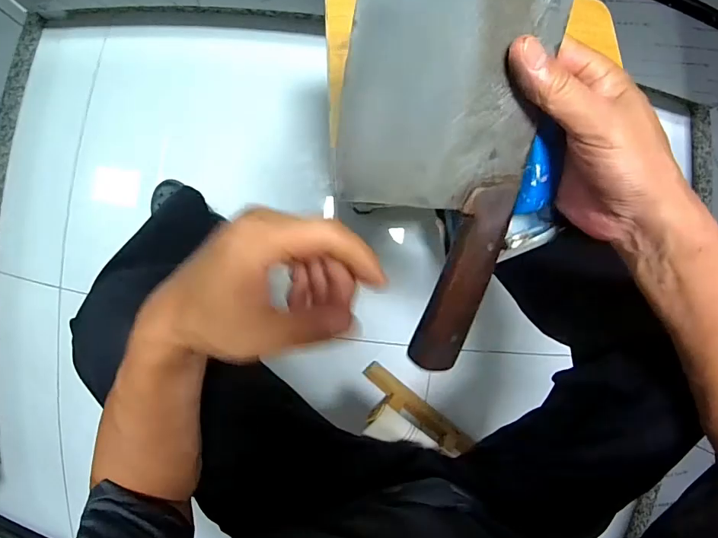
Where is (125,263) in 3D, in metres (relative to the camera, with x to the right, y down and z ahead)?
(-0.245, 0.000, 0.450)

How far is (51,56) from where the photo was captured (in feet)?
2.749

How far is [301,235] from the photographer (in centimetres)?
24.5

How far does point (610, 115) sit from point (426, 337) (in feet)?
0.533

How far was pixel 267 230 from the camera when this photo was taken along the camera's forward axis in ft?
0.805

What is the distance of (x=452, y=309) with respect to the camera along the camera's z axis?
264 mm

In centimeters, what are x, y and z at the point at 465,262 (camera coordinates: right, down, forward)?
(5.8, -0.3, 25.1)

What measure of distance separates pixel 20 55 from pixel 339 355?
0.994m

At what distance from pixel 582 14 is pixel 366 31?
445 mm

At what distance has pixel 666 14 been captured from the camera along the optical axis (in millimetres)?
523

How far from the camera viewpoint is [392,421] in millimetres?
608

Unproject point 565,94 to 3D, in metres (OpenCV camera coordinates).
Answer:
(0.099, -0.081, 0.196)

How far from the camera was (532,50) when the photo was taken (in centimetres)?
19.3

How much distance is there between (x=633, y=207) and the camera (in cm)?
21.1

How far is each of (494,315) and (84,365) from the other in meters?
0.741

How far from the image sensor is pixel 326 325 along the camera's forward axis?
25.4 centimetres
